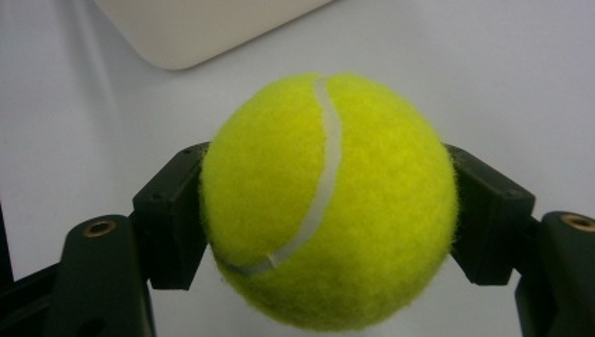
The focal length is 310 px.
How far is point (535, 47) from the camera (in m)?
0.242
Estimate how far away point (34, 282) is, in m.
0.063
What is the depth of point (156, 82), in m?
0.246
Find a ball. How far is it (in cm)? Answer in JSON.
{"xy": [329, 186], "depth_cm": 6.2}
